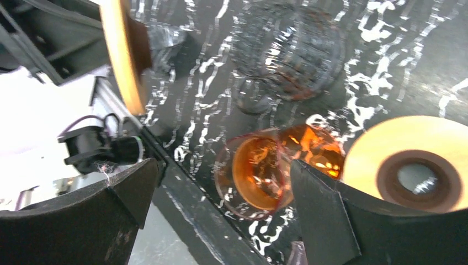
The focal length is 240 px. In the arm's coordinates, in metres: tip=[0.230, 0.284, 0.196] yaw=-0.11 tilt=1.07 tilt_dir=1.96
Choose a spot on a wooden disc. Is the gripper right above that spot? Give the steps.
Wooden disc: at (423, 140)
Spot straight below the gripper: (322, 150)
Error right in the picture ≈ 0.094 m
Error up in the picture ≈ 0.011 m
Picture right, in the arm's axes = (cos(yaw), sin(yaw)) = (cos(-0.11), sin(-0.11)) = (0.994, -0.110)
Picture up, in the arm's axes = (-sin(yaw), cos(yaw)) = (0.110, 0.994)
Move = error right × picture right + error up × picture up = 0.094 × (0.994, -0.110) + 0.011 × (0.110, 0.994) = (0.095, 0.001) m
Target = tip + move = (0.230, 0.284) + (0.095, 0.001) = (0.325, 0.285) m
Length of the move = √(0.095² + 0.001²) = 0.095 m
Lined up (within 0.02 m)? 0.095 ≥ 0.02, so no
